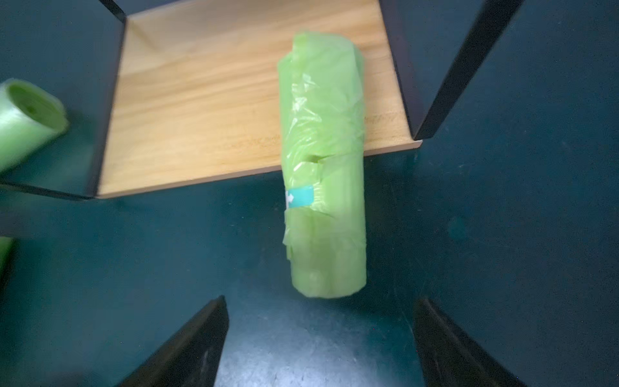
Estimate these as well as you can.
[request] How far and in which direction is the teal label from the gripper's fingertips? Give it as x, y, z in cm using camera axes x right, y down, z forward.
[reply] (-1.2, -4.8, 2.4)
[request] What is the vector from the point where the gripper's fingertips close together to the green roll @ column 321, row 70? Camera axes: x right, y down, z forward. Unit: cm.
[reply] (0.0, -11.7, 3.4)
